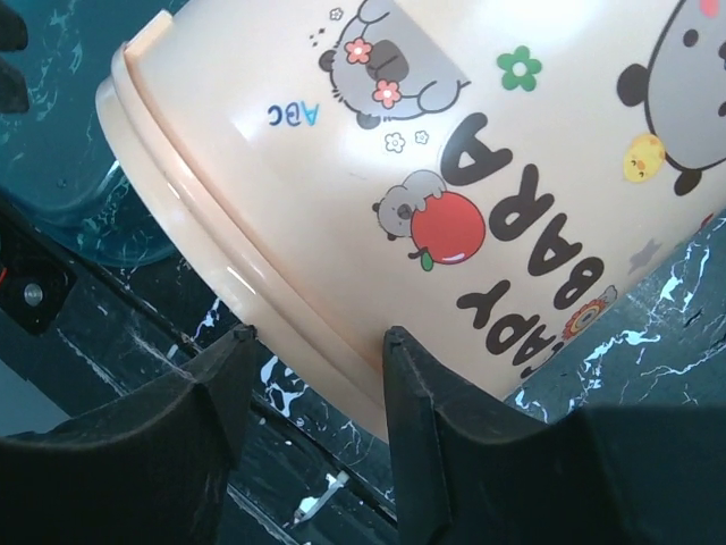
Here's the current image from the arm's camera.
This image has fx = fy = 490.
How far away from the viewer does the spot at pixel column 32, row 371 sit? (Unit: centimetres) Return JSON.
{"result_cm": 43.3}
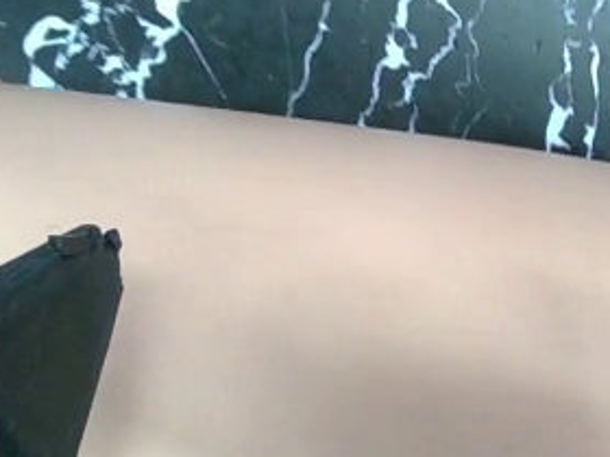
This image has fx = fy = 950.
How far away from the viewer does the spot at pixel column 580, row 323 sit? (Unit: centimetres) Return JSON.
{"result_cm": 17.3}
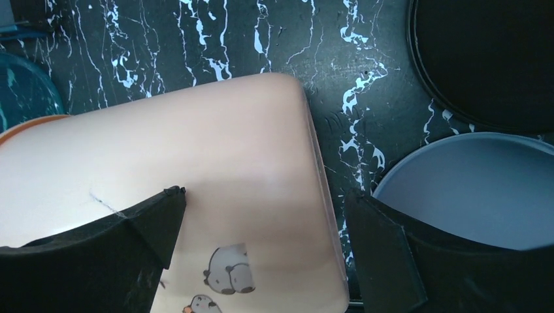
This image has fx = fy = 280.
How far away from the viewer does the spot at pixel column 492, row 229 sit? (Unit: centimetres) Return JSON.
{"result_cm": 32.3}
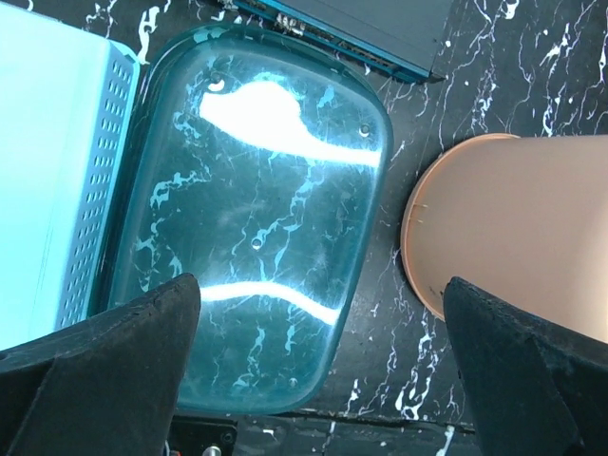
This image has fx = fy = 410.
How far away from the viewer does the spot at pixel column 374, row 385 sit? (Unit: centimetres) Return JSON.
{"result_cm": 49.1}
